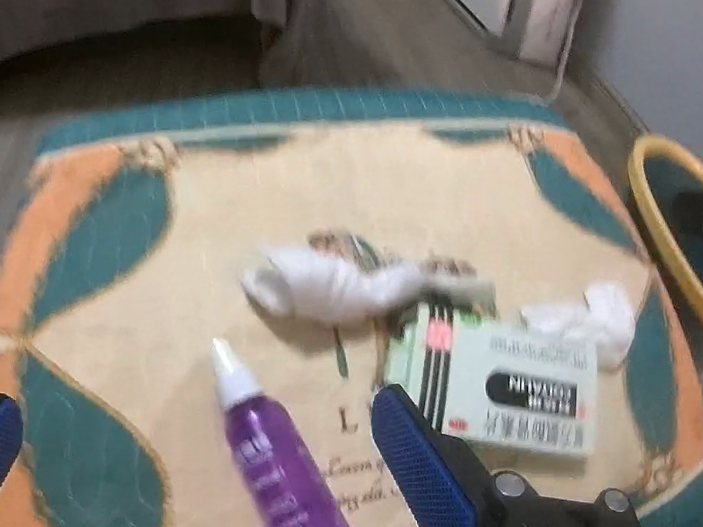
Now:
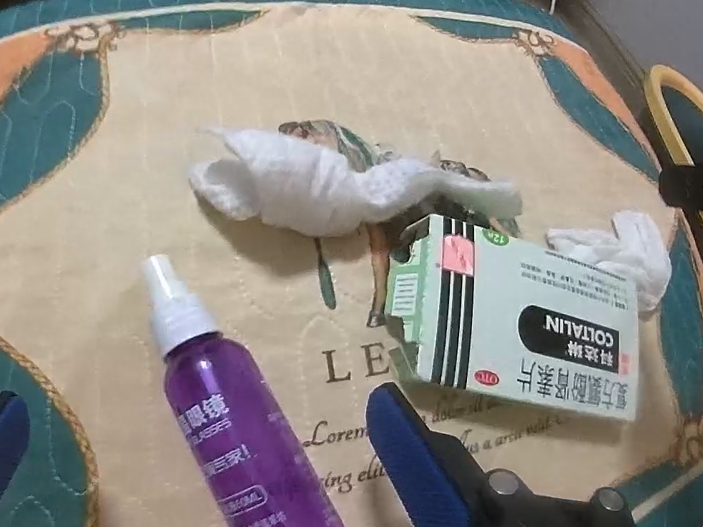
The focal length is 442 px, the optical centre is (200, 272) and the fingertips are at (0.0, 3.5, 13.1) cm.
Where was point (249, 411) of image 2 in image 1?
[285, 448]
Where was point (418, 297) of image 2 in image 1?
[407, 368]
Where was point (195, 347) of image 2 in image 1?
[246, 404]
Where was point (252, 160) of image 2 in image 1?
[288, 272]
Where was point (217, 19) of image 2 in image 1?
[258, 141]
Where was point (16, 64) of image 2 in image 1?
[96, 175]
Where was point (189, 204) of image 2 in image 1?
[241, 301]
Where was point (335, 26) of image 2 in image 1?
[353, 143]
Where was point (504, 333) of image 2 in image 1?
[473, 392]
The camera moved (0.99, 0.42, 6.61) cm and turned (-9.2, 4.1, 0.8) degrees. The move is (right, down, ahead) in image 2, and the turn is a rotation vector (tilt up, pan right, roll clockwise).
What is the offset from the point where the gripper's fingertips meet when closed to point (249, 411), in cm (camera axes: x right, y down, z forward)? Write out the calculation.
Same point in image 1: (285, 448)
Lens distortion: too large to triangulate
Depth by eye ≈ 12.4 cm
Right of the camera = (x - centre x) · depth / focal length = (249 - 200) · 12.4 / 442 = 1.4 cm
Down from the camera = (y - centre y) · depth / focal length = (411 - 272) · 12.4 / 442 = 3.9 cm
Offset = (right, down, depth) - fingertips = (1.4, 3.9, 12.4) - (0.0, 3.5, 13.1) = (1.4, 0.4, -0.7) cm
Would closing now pinch that exact spot? yes
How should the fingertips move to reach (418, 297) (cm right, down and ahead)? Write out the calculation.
Same point in image 1: (407, 368)
Lens distortion: too large to triangulate
Depth by eye ≈ 15.0 cm
Right of the camera ≈ 8.1 cm
Down from the camera ≈ 0.9 cm
Offset = (right, down, depth) - fingertips = (8.1, 0.9, 15.0) - (0.0, 3.5, 13.1) = (8.1, -2.6, 1.9) cm
Would closing now pinch that exact spot? no
